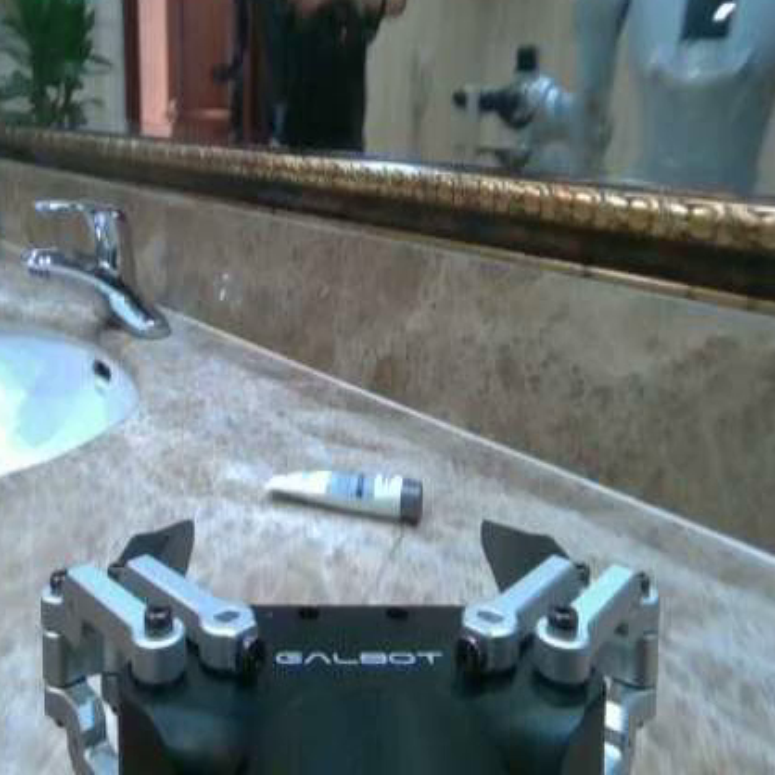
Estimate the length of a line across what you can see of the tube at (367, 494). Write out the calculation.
Actual size: about 11.6 cm
Opposite edges: (270, 480), (422, 502)
Size in pixels = sqrt((422 - 270)^2 + (502 - 480)^2) = 154 px
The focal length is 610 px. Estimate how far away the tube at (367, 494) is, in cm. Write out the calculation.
Distance from the camera = focal length * actual size / size in pixels = 610 * 11.6 / 154 = 45.9 cm
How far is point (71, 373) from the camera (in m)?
0.68
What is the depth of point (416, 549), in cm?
41.1
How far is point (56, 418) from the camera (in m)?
0.58
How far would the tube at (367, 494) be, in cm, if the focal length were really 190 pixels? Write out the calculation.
Distance from the camera = focal length * actual size / size in pixels = 190 * 11.6 / 154 = 14.3 cm
